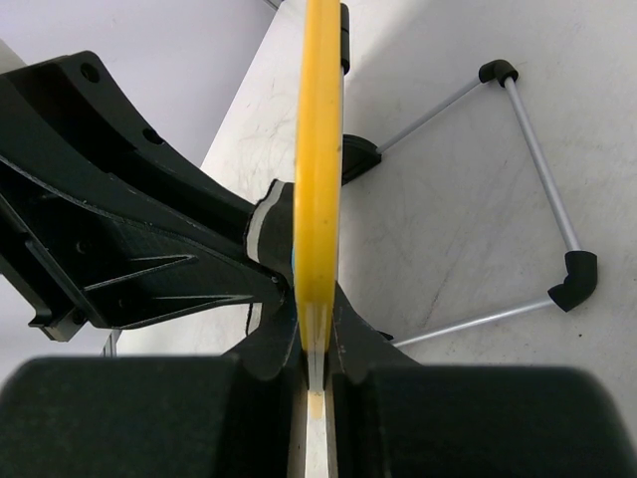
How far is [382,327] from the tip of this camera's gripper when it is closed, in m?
0.10

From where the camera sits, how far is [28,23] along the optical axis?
0.58 metres

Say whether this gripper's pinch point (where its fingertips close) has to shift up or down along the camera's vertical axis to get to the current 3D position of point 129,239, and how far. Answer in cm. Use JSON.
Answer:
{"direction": "up", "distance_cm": 1.9}

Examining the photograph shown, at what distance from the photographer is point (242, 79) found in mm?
746

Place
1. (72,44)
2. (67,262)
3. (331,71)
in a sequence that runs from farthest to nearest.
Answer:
(72,44) > (67,262) > (331,71)

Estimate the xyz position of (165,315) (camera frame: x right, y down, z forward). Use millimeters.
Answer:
(-64, 29, 161)

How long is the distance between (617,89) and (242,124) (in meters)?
0.51

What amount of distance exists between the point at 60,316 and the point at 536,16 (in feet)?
0.98

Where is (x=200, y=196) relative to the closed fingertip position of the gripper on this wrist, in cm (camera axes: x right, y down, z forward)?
(-4.5, -3.6, 0.3)

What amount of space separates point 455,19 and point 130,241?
0.28 m

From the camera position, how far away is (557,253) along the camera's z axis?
0.17m

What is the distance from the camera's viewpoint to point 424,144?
0.27 metres

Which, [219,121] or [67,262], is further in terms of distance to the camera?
[219,121]

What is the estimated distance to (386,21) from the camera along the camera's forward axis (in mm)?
371

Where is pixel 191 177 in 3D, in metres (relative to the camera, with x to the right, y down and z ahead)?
(-0.051, -0.027, 0.155)

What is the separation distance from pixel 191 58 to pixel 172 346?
0.51 meters

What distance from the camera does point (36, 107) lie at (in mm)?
134

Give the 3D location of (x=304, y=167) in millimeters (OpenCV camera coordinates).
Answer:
(-3, -13, 68)

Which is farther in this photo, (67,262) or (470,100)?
(470,100)

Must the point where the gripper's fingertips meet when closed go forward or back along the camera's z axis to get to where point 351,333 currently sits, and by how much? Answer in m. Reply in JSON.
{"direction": "back", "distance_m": 0.056}

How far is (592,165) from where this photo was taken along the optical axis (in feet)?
0.57

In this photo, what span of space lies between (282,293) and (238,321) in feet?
0.81

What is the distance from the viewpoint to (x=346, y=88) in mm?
385

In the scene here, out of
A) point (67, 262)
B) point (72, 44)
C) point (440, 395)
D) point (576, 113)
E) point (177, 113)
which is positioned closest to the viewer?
point (440, 395)

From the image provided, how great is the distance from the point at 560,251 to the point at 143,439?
18.7cm

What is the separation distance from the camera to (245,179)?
1.666ft
